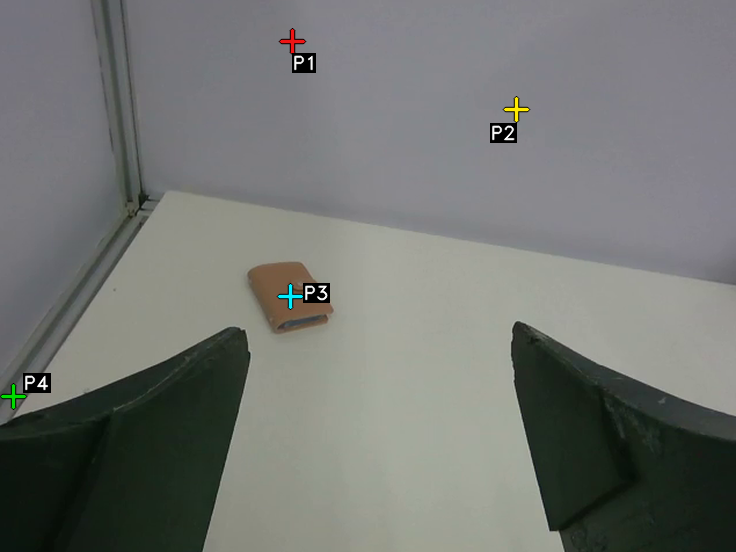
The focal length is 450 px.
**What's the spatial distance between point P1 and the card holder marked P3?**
342 millimetres.

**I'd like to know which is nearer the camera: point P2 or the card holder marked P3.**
The card holder marked P3.

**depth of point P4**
428 millimetres.

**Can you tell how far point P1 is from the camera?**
606 millimetres.

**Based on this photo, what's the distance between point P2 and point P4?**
709 millimetres.

